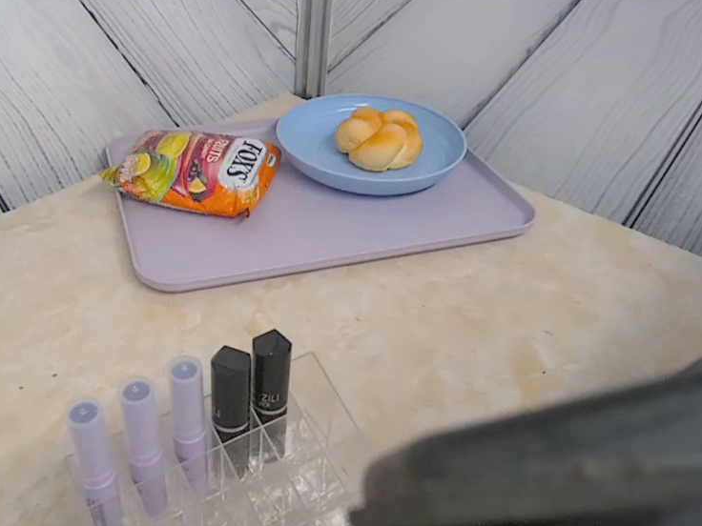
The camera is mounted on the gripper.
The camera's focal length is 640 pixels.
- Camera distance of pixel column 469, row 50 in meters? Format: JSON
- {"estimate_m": 0.770}
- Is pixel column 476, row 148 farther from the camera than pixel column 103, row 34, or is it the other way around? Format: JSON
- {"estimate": "pixel column 476, row 148"}
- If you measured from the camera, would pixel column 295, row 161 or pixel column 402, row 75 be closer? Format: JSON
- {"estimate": "pixel column 295, row 161"}
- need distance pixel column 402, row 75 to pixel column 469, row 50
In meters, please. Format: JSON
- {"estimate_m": 0.087}
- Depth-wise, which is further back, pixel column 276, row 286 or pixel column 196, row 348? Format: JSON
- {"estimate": "pixel column 276, row 286"}
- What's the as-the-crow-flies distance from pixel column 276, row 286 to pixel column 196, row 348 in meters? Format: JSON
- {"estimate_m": 0.093}
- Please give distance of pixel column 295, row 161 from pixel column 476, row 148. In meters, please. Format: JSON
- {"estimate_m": 0.265}
